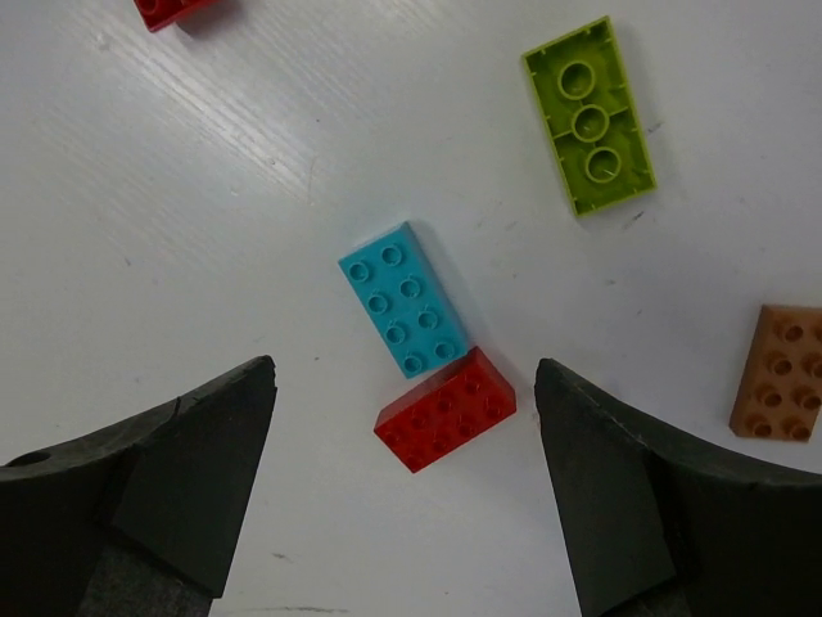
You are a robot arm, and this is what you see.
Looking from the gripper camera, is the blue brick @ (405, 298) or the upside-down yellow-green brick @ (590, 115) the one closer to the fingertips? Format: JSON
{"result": "blue brick"}

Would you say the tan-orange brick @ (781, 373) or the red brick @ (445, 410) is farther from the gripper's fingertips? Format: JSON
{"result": "tan-orange brick"}

